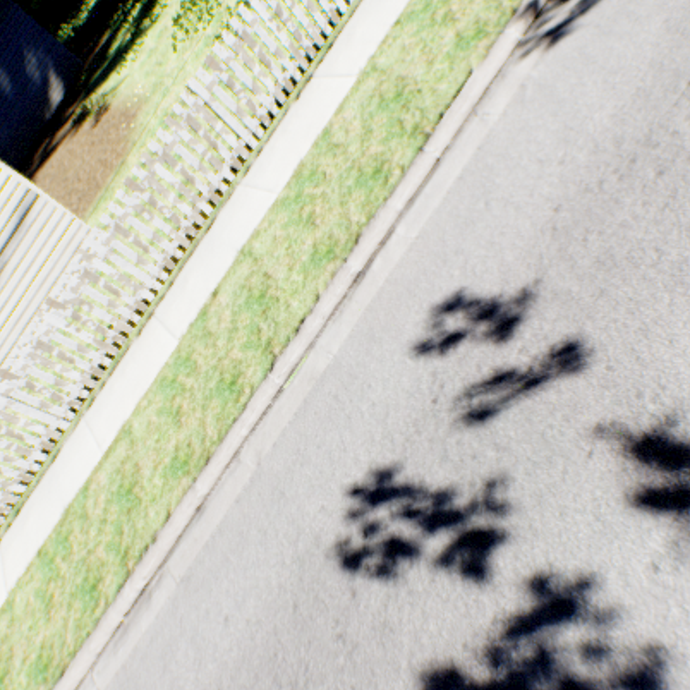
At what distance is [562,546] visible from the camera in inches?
127

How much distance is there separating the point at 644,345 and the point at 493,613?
1861 mm

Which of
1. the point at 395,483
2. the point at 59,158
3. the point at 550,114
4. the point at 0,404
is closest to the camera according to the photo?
the point at 395,483

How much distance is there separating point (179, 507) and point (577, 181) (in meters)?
4.55

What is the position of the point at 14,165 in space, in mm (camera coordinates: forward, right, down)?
(21239, -13154, -7058)

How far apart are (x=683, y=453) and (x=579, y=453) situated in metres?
0.53

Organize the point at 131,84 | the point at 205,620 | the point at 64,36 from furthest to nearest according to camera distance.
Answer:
the point at 64,36, the point at 131,84, the point at 205,620

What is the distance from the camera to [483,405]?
157 inches

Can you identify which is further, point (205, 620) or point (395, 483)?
point (205, 620)

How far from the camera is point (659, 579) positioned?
289 cm

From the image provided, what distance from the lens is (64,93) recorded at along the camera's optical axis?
2155 centimetres

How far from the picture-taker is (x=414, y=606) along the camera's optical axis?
3.55 m

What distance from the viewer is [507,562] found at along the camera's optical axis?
3.36 metres

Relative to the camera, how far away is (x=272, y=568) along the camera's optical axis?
439 centimetres

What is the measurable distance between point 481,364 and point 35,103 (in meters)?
23.4

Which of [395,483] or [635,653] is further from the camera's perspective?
[395,483]

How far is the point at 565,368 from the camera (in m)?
3.76

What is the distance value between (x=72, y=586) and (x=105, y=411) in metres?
2.33

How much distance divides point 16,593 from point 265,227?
561cm

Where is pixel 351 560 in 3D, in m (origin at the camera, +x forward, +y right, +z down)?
(4.00, 0.03, 1.61)

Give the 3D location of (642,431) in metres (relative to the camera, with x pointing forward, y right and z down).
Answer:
(3.30, 1.69, 0.51)

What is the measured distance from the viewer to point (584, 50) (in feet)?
16.7

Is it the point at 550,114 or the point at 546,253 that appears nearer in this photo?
the point at 546,253
